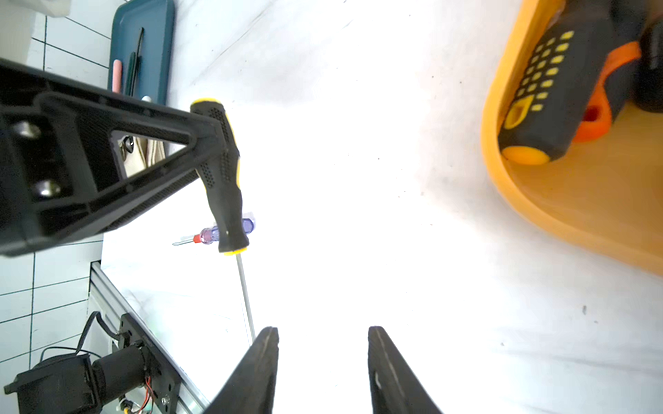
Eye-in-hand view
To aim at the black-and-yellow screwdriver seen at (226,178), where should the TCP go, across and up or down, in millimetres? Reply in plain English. Shift it 51 millimeters to the left and 46 millimeters up.
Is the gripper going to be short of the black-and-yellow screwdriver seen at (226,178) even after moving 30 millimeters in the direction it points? Yes
